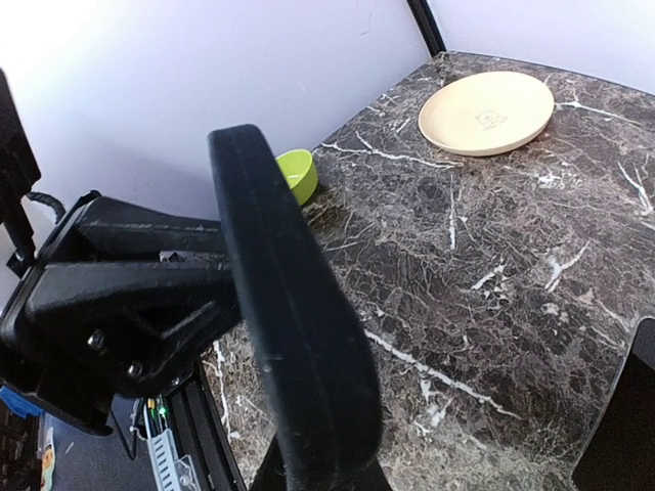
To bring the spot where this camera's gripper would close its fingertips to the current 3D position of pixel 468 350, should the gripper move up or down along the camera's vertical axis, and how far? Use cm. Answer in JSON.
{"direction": "down", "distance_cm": 3.8}

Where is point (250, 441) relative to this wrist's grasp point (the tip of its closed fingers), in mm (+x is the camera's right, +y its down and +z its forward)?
(-71, 152, 231)

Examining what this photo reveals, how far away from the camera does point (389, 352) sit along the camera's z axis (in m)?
0.317

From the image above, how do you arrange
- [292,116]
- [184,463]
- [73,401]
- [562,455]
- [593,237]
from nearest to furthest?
1. [73,401]
2. [562,455]
3. [593,237]
4. [184,463]
5. [292,116]

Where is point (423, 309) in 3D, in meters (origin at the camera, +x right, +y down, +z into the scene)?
(0.102, 0.061, 0.327)

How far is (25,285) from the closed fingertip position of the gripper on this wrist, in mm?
118

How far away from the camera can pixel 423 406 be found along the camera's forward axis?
267mm

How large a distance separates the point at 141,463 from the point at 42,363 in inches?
2.08

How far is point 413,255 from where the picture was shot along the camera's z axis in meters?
0.372

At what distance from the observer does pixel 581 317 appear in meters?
0.235

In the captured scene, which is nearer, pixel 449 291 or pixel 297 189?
pixel 449 291

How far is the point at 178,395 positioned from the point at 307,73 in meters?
0.586

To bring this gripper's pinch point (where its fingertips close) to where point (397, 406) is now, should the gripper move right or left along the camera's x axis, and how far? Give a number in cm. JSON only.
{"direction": "right", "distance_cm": 6.9}

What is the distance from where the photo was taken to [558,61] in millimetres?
443

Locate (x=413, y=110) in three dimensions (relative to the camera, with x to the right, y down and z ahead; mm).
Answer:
(161, -228, 547)

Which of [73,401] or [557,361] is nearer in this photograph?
[73,401]

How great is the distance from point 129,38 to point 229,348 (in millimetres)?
503

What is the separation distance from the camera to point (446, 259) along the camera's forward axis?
1.135ft

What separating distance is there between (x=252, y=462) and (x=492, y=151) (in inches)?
17.44

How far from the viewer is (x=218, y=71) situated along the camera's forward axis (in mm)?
538

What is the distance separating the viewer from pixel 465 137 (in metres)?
0.437

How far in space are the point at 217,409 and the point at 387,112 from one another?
53.9 cm

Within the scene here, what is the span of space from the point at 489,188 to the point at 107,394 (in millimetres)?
401

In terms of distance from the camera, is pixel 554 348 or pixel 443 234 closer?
pixel 554 348

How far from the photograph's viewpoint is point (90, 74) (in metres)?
0.436

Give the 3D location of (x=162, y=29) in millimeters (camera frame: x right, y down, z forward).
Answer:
(-255, -355, 460)

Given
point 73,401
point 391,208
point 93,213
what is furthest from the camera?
point 391,208
